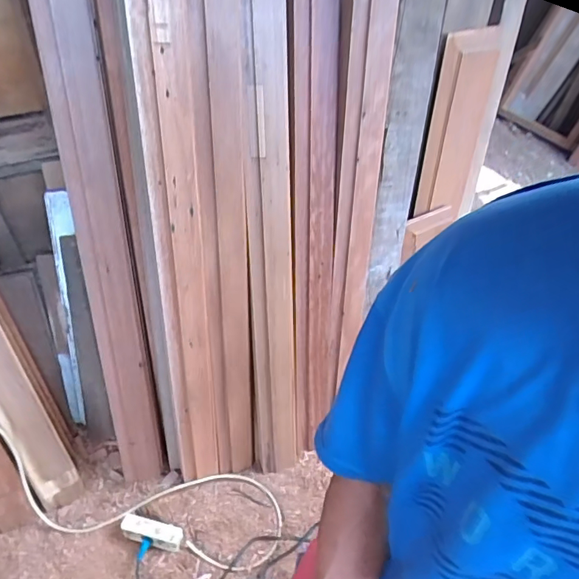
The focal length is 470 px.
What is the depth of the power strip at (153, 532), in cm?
122.2
